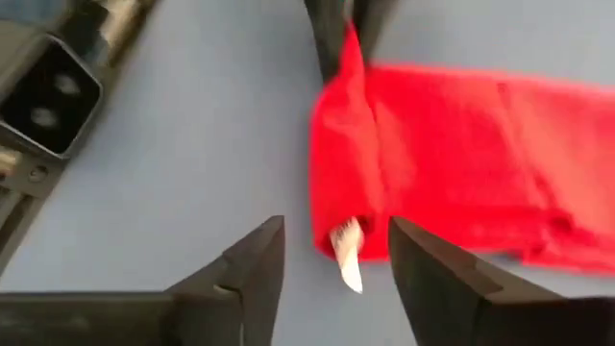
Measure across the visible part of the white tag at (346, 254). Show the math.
Physical size ≈ 2.9 cm
Endpoints: (346, 222), (346, 284)
Size in the image = 284 - 222 = 62 px
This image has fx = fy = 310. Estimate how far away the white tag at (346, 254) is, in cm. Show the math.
Depth = focal length * physical size / size in the image = 310 * 2.9 / 62 = 14.5 cm
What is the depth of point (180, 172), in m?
0.164
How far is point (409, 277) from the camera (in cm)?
8.7
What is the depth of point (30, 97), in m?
0.125
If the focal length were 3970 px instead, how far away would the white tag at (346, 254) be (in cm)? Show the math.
Depth = focal length * physical size / size in the image = 3970 * 2.9 / 62 = 185.7 cm
